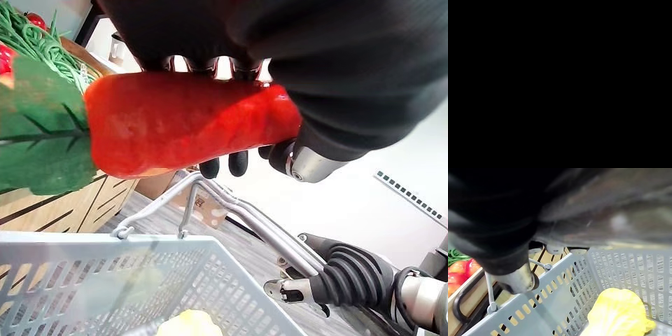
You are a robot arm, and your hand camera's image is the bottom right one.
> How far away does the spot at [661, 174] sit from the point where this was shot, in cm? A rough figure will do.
4
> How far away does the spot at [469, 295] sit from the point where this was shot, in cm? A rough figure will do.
39
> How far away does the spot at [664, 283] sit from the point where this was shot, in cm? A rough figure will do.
21
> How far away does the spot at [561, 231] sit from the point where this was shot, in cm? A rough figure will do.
7
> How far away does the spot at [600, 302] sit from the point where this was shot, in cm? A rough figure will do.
26
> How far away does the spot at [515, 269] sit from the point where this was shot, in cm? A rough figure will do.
8
